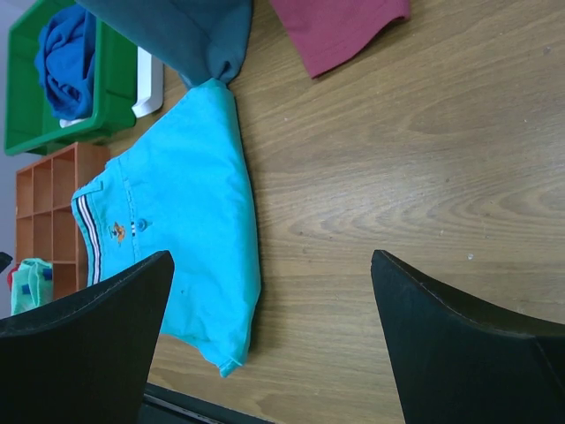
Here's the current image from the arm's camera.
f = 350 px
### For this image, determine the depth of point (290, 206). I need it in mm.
331

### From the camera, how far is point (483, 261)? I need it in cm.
23.5

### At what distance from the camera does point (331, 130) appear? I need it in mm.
308

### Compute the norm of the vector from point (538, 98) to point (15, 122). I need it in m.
0.825

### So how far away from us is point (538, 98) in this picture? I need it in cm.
22.0

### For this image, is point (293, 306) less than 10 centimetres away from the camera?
No

